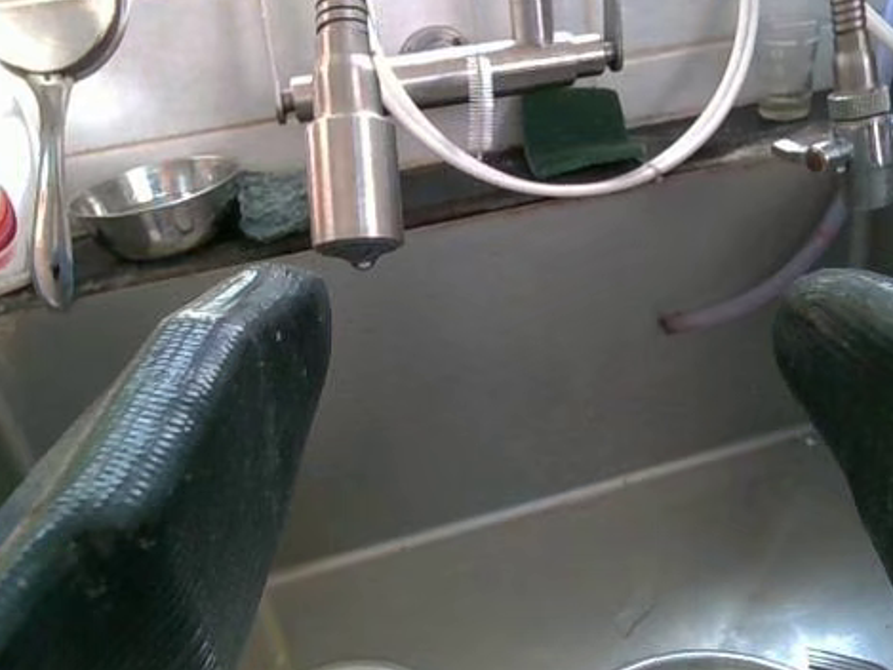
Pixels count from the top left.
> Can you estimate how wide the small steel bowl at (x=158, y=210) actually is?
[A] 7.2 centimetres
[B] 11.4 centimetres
[A]
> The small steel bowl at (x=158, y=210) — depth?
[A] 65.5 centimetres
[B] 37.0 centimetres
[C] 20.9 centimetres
[B]
